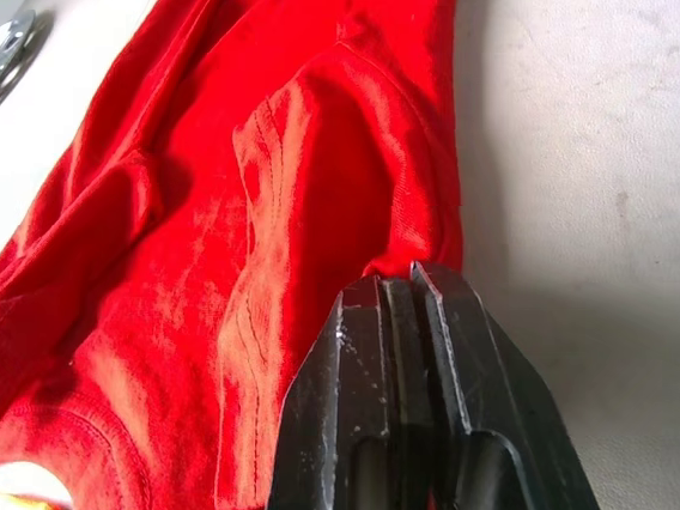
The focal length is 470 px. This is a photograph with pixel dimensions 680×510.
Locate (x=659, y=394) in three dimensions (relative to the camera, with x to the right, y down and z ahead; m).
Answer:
(0.059, 0.026, 0.084)

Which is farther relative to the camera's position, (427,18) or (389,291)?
(427,18)

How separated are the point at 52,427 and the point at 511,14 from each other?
0.207 metres

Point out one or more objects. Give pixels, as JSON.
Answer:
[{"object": "cloth", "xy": [271, 216]}]

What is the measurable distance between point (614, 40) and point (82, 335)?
0.656 feet

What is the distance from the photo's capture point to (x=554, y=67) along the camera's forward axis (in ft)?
0.431

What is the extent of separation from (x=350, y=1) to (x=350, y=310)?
0.152 metres

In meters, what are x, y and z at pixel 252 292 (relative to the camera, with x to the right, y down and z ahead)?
(-0.023, 0.010, 0.122)

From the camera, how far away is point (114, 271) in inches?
7.41

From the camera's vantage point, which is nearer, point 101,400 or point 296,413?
point 296,413

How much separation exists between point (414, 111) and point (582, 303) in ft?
0.220

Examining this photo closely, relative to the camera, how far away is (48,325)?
0.584 feet

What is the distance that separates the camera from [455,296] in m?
0.077

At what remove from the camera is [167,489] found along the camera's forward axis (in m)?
0.129

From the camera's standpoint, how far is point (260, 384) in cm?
10.7

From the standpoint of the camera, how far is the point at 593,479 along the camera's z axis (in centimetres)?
8.3

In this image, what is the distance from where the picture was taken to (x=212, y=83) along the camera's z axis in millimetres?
217
